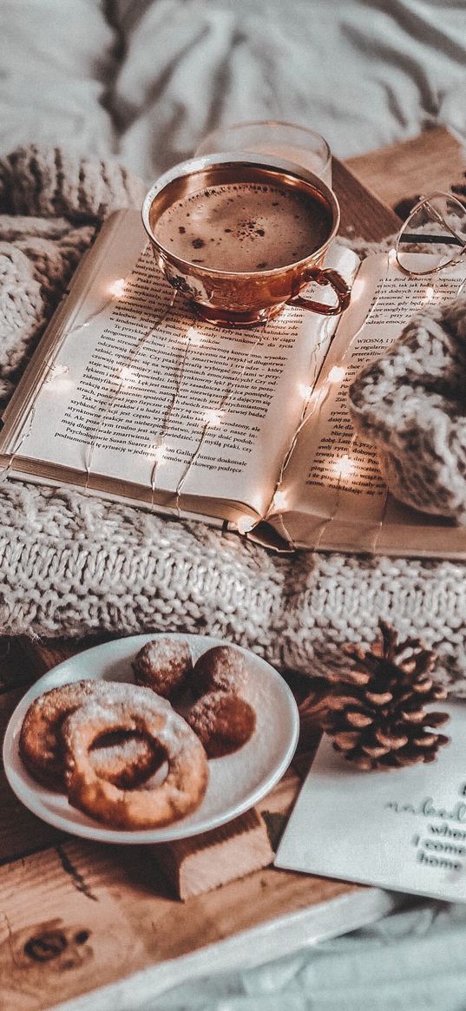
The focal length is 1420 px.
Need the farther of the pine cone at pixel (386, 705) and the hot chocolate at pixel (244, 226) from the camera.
the hot chocolate
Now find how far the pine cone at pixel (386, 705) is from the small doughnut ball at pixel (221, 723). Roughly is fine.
8 cm
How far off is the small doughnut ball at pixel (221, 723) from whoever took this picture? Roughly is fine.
64 cm
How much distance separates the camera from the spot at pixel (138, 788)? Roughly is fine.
62 cm
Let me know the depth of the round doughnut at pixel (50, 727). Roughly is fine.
63 cm
